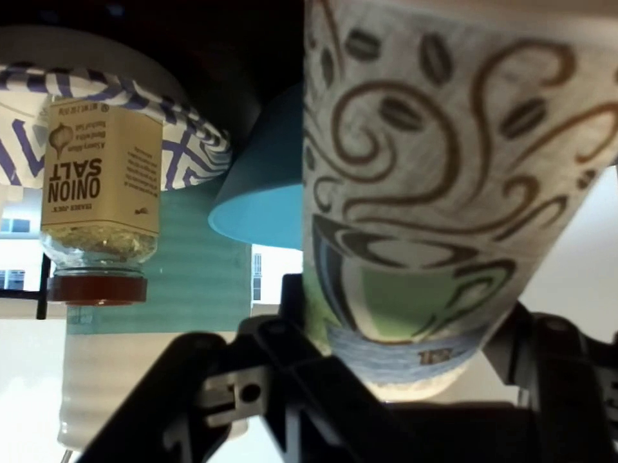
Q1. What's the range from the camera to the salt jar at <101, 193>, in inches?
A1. approximately 8 in

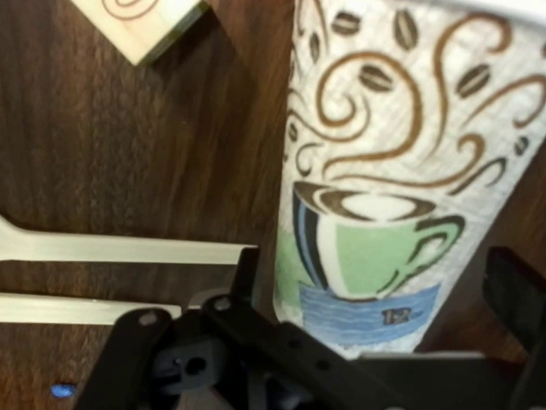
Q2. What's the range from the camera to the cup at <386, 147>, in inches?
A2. approximately 4 in

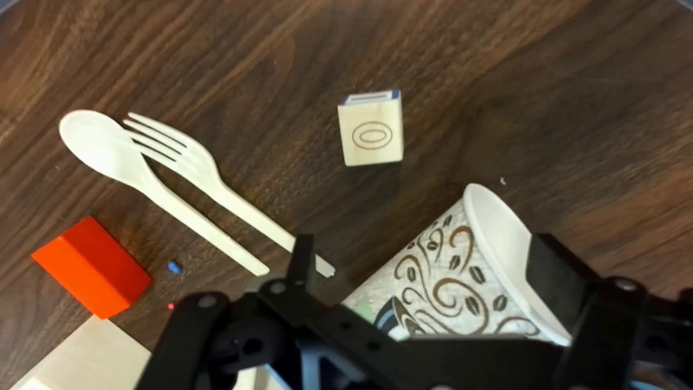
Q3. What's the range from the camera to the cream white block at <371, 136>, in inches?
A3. approximately 8 in

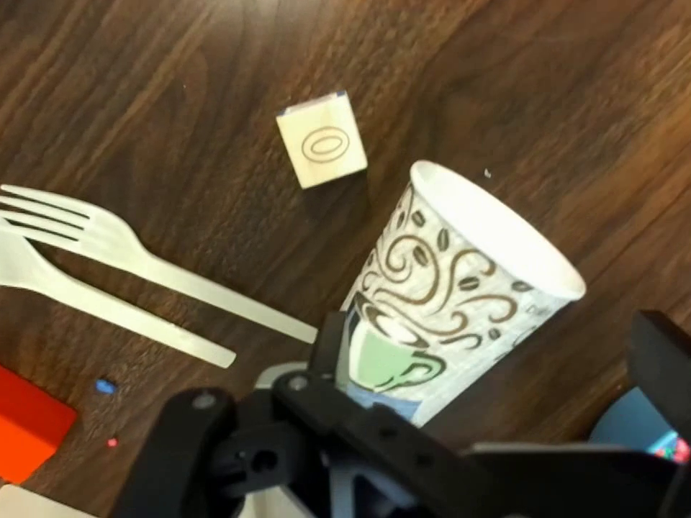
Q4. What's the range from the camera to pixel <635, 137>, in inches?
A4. approximately 10 in

